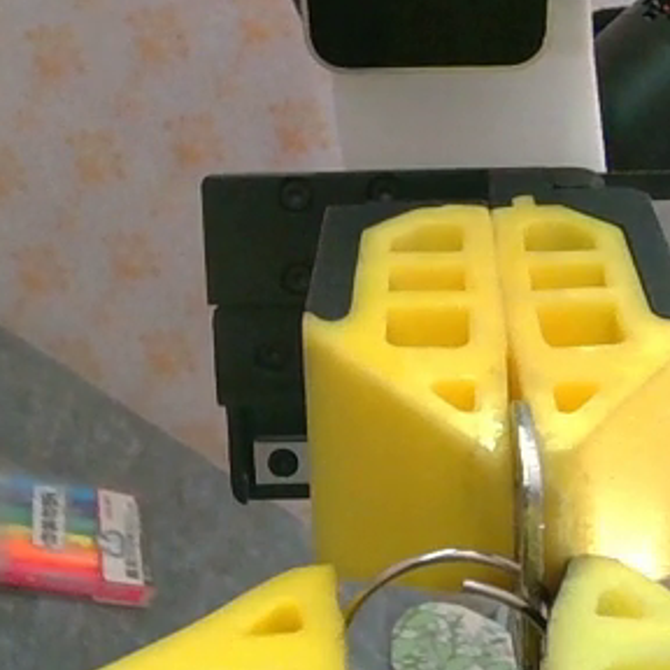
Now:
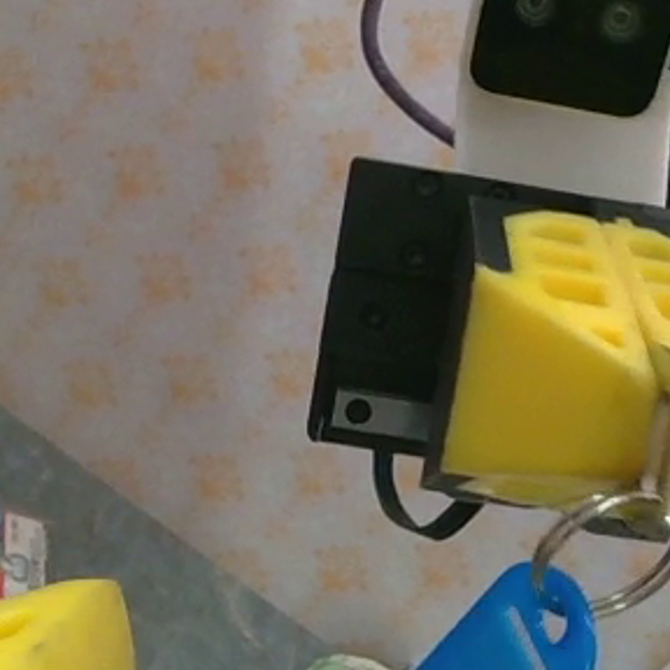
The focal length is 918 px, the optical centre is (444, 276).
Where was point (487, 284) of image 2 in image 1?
moved
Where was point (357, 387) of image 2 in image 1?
moved
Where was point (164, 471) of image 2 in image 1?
hidden
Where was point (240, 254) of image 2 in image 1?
hidden
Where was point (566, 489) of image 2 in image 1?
moved
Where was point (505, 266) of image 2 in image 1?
moved
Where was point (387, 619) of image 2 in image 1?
hidden
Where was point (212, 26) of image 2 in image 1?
out of view
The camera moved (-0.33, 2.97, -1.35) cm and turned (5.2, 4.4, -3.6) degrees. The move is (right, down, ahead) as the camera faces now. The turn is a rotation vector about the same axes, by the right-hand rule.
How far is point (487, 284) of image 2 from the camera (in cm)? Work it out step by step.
In image 1: it moved, so can't triangulate
Depth ≈ 14.4 cm
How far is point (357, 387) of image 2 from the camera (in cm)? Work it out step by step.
In image 1: it moved, so can't triangulate
Depth ≈ 20.8 cm
